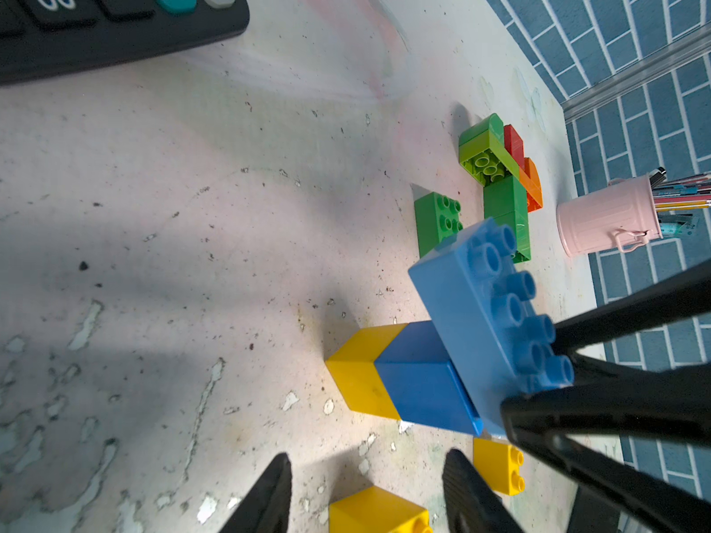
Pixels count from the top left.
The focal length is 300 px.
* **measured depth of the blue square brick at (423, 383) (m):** 0.114
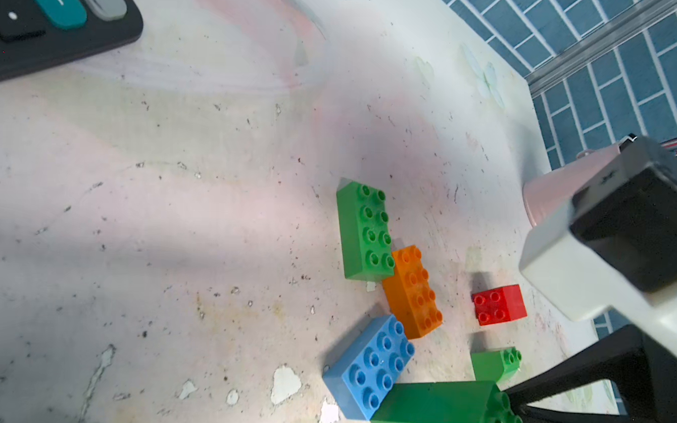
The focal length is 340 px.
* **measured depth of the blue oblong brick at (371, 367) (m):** 0.195
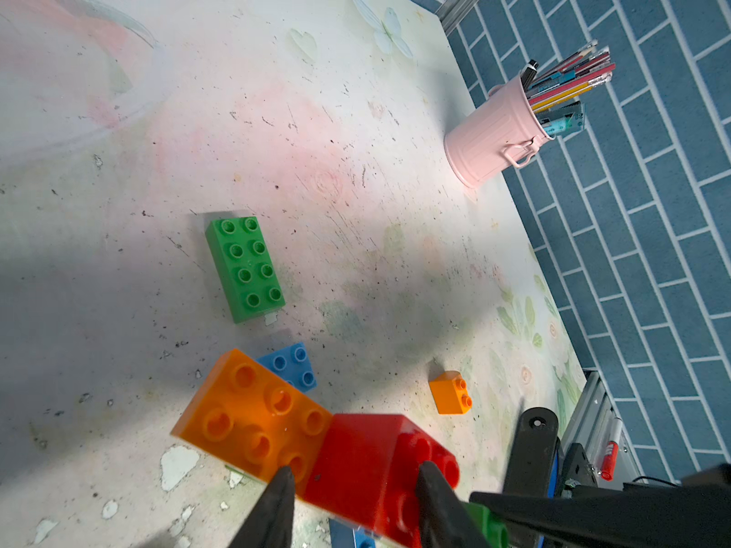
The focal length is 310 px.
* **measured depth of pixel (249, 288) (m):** 0.199
